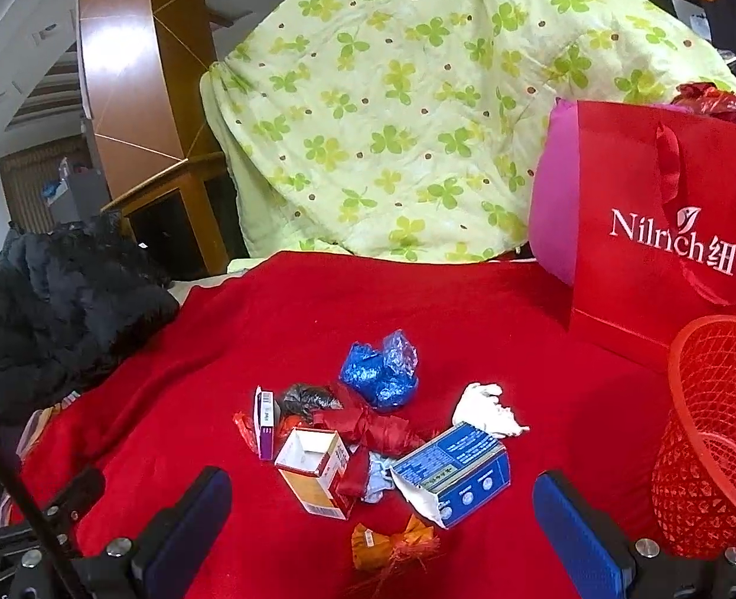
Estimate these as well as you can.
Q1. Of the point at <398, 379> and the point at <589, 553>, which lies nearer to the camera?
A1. point at <589, 553>

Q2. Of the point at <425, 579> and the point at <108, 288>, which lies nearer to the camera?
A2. point at <425, 579>

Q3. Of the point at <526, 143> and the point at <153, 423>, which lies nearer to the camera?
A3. point at <153, 423>

